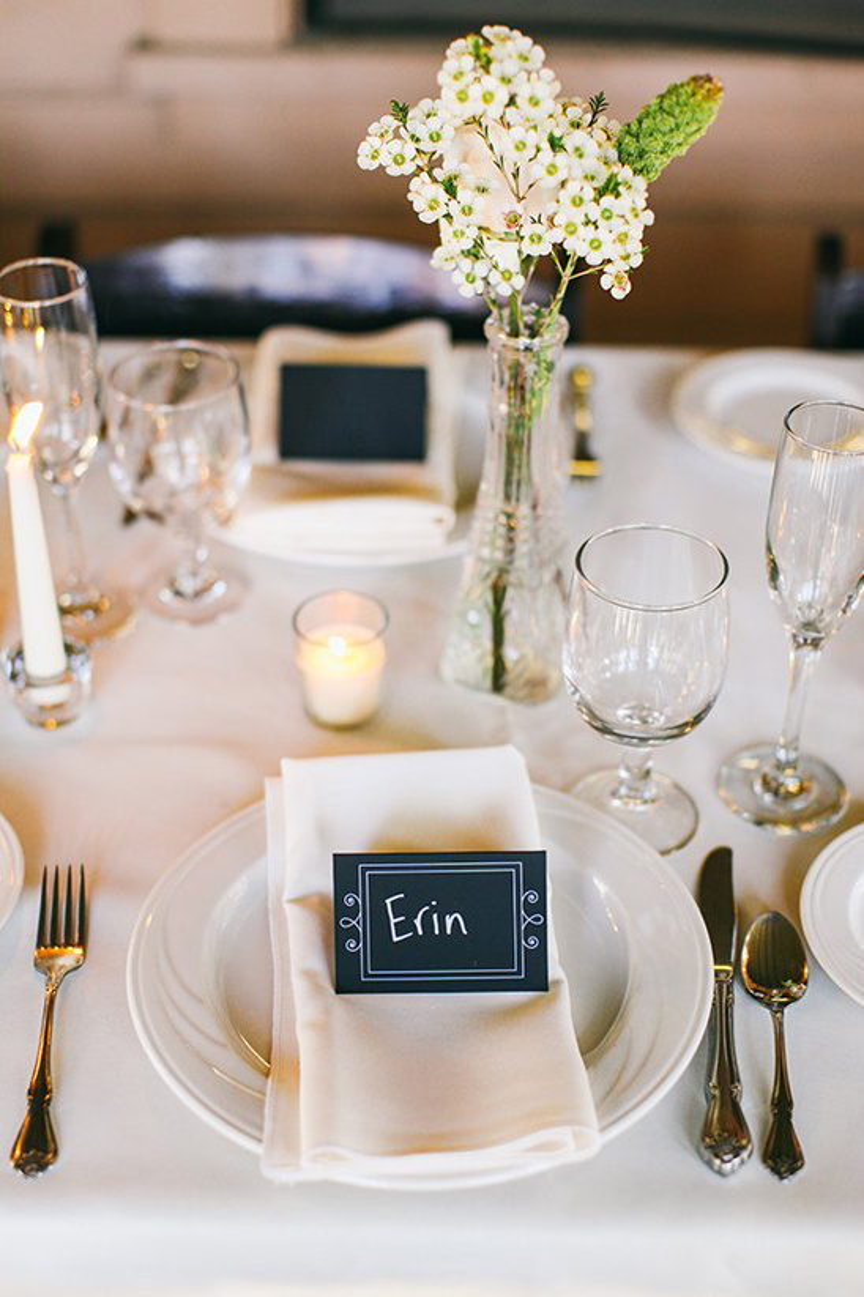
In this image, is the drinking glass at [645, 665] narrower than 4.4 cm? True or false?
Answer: false
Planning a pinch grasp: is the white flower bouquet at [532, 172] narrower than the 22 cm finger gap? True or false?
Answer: true
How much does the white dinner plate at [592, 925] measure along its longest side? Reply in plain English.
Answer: The length of the white dinner plate at [592, 925] is about 28.0 cm.
